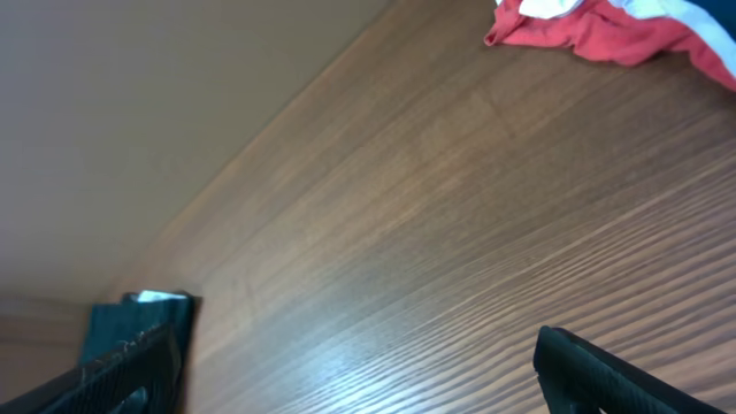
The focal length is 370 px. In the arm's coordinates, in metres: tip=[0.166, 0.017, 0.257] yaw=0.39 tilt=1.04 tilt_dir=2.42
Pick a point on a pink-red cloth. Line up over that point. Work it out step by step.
Pink-red cloth: at (606, 36)
Where the gripper would land: (576, 375)
Error right in the image ≈ 0.094 m
Error up in the image ≈ 0.294 m
Image right, in the arm's axes = (cos(yaw), sin(yaw)) = (cos(0.39), sin(0.39)) = (0.925, 0.380)
Image up, in the arm's axes = (-sin(yaw), cos(yaw)) = (-0.380, 0.925)
Move = error right * image right + error up * image up = 0.094 * (0.925, 0.380) + 0.294 * (-0.380, 0.925) = (-0.025, 0.308) m
New position = tip + move = (0.166, 0.017) + (-0.025, 0.308) = (0.141, 0.325) m
Length of the move = sqrt((-0.025)^2 + 0.308^2) = 0.309 m
Lined up already (within 0.02 m)? 0.309 >= 0.02, so no
